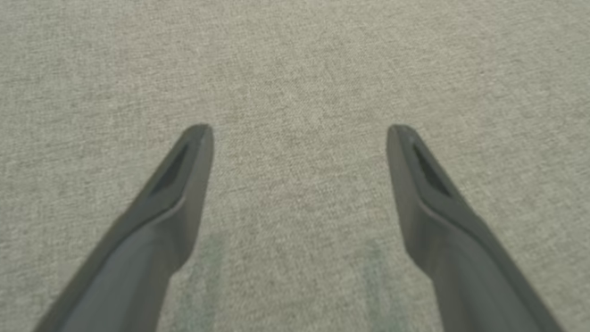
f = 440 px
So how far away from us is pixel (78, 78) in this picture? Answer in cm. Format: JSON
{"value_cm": 16.9}
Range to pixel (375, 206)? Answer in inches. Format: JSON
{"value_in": 5.5}
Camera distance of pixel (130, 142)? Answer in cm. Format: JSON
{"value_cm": 15.1}
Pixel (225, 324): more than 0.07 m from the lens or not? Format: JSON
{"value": true}
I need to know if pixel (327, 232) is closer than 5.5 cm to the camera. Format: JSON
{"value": false}
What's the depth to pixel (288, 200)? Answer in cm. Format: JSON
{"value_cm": 14.1}
